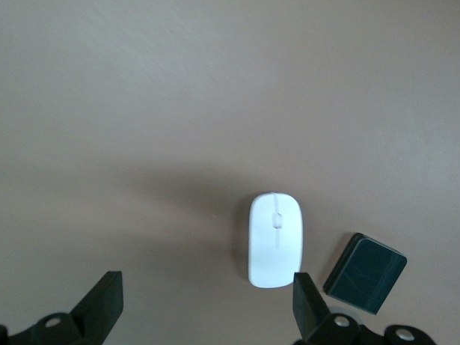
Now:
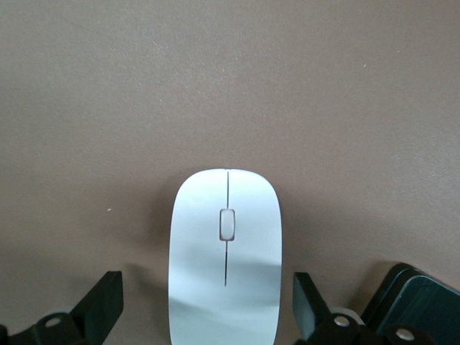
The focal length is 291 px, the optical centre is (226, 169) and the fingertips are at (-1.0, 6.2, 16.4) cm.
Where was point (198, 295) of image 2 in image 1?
[264, 253]
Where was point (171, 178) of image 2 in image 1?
[245, 197]
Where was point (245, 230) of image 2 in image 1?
[285, 222]
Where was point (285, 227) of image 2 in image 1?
[303, 222]
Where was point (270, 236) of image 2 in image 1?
[297, 226]
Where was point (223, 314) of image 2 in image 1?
[276, 262]
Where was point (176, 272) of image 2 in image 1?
[254, 243]
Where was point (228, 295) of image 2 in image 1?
[278, 253]
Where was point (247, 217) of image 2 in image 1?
[286, 217]
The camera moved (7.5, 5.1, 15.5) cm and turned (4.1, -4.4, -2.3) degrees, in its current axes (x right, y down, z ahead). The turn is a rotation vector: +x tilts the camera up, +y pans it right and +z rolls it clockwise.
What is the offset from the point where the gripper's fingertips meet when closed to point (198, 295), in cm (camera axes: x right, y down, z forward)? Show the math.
Same point in image 1: (264, 253)
Lens distortion: small
Without the rotation = (264, 253) rotated by (-4.1, 4.4, 2.3) degrees = (284, 279)
Shift in x = 284 - 198 = 86 px
Pixels from centre = 284 - 226 = 58 px
Depth = (focal length * move right - pixels from centre * move ahead) / shift = (291 * 7.5 - 58 * 15.5) / 86 = (2182.5 - 899) / 86 = 1283.5 / 86 = 14.9 cm
Right of the camera = (x - centre x) * depth / focal length = (198 - 226) * 14.9 / 291 = -1.4 cm
Down from the camera = (y - centre y) * depth / focal length = (295 - 169) * 14.9 / 291 = 6.5 cm
Offset = (right, down, depth) - fingertips = (-1.4, 6.5, 14.9) - (-1.0, 6.2, 16.4) = (-0.4, 0.3, -1.5) cm
Between the fingers? yes
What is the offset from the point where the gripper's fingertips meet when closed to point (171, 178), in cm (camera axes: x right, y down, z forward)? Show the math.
Same point in image 1: (245, 197)
Lens distortion: small
Without the rotation = (245, 197) rotated by (-4.1, 4.4, 2.3) degrees = (266, 220)
Shift in x = 266 - 171 = 95 px
Pixels from centre = 266 - 226 = 40 px
Depth = (focal length * move right - pixels from centre * move ahead) / shift = (291 * 7.5 - 40 * 15.5) / 95 = (2182.5 - 620) / 95 = 1562.5 / 95 = 16.4 cm
Right of the camera = (x - centre x) * depth / focal length = (171 - 226) * 16.4 / 291 = -3.1 cm
Down from the camera = (y - centre y) * depth / focal length = (178 - 169) * 16.4 / 291 = 0.5 cm
Offset = (right, down, depth) - fingertips = (-3.1, 0.5, 16.4) - (-1.0, 6.2, 16.4) = (-2.1, -5.7, 0.0) cm
Between the fingers? no
